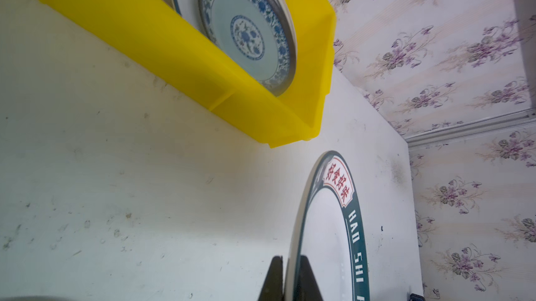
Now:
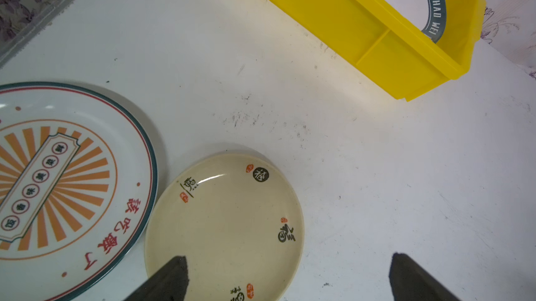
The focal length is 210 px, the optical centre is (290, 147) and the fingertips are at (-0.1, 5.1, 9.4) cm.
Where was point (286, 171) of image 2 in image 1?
out of view
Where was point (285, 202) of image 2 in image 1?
out of view
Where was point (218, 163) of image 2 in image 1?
out of view
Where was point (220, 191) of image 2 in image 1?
out of view
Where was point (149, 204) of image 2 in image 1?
out of view
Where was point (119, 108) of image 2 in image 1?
out of view
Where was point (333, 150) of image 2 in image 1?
[179, 234]
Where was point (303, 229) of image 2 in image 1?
out of view
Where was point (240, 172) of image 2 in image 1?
out of view
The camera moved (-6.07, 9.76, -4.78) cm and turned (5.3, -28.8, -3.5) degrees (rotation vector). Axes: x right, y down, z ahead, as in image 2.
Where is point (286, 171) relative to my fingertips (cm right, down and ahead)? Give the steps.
Match in image 1: out of view, so can't triangulate
Depth ~ 25.8 cm
Right of the camera = (x - centre x) * depth / focal length = (286 - 290) * 25.8 / 210 = -0.5 cm
Down from the camera = (y - centre y) * depth / focal length = (171 - 147) * 25.8 / 210 = 2.9 cm
Offset = (right, down, depth) - fingertips = (-0.5, 2.9, 25.8) - (-0.1, 5.1, 9.4) = (-0.4, -2.2, 16.4) cm
Between the fingers? no
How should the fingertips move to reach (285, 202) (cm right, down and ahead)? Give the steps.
Match in image 1: out of view, so can't triangulate
Depth ~ 23.9 cm
Right of the camera ~ -0.6 cm
Down from the camera ~ 5.8 cm
Offset = (right, down, depth) - fingertips = (-0.6, 5.8, 23.9) - (-0.1, 5.1, 9.4) = (-0.5, 0.7, 14.5) cm
Between the fingers? no
